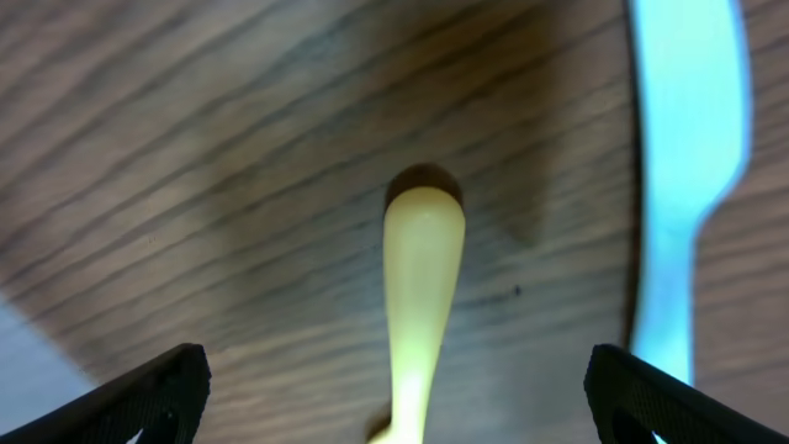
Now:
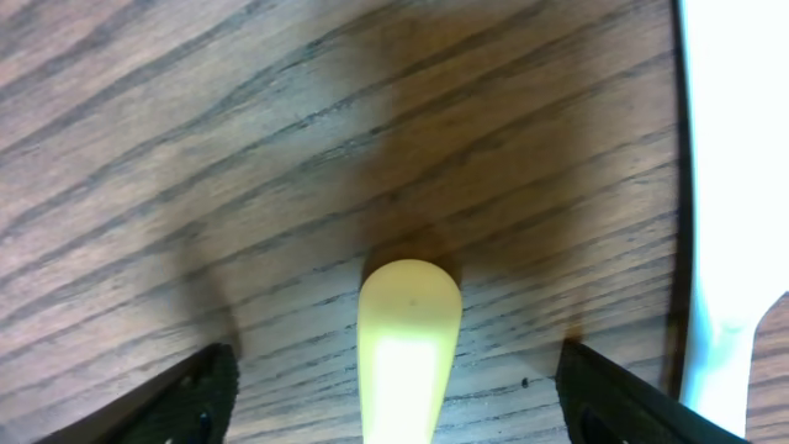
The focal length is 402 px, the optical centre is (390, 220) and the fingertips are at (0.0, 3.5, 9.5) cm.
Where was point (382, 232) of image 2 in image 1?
[400, 166]
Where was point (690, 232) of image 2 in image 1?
[640, 161]
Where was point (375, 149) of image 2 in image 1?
[391, 101]
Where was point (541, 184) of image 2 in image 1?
[530, 123]
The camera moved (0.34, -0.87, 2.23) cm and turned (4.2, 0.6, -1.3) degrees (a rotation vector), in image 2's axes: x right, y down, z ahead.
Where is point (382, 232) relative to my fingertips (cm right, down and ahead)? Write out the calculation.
Same point in image 1: (400, 166)
Lens distortion: small
Corrected for the turn = (400, 166) rotated by (-4.2, -0.6, 1.3) degrees = (397, 196)
Shift in y = 196 − 232 = -36 px
Pixels from centre = 196 − 220 = -24 px
Depth = (focal length × move down − pixels from centre × move ahead) / shift = (402 × (-0.87) − (-24) × 2.23) / (-36) = (-349.74 − (-53.52)) / (-36) = -296.22 / (-36) = 8.2 cm
Right of the camera = (x − centre x) × depth / focal length = (382 − 390) × 8.2 / 402 = -0.2 cm
Down from the camera = (y − centre y) × depth / focal length = (232 − 220) × 8.2 / 402 = 0.2 cm
From the fingertips = (right, down, depth) − fingertips = (-0.2, 0.2, 8.2) − (0.0, 3.5, 9.5) = (-0.2, -3.3, -1.3) cm
Is that point where the fingertips would close? no
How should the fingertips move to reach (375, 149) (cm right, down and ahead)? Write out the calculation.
Same point in image 1: (391, 101)
Lens distortion: small, but the point shifts too little to triangulate reliably
Depth ≈ 7.8 cm
Right of the camera = (x − centre x) × depth / focal length = (375 − 390) × 7.8 / 402 = -0.3 cm
Down from the camera = (y − centre y) × depth / focal length = (149 − 220) × 7.8 / 402 = -1.4 cm
From the fingertips = (right, down, depth) − fingertips = (-0.3, -1.4, 7.8) − (0.0, 3.5, 9.5) = (-0.3, -4.9, -1.7) cm
Is that point where the fingertips would close? no
